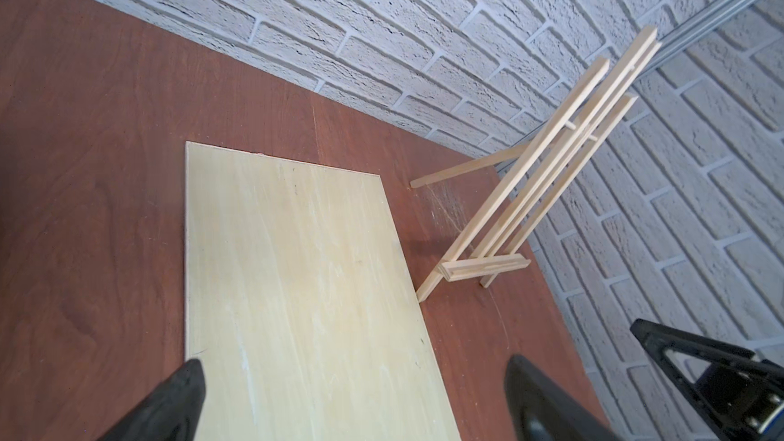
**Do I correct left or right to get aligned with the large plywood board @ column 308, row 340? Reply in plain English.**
Hmm, left.

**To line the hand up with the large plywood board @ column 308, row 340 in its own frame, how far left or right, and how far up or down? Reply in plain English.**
Move the gripper 5.3 cm to the left and 19.2 cm down.

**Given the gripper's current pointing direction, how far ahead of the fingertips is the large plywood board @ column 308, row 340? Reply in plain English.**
16.4 cm.

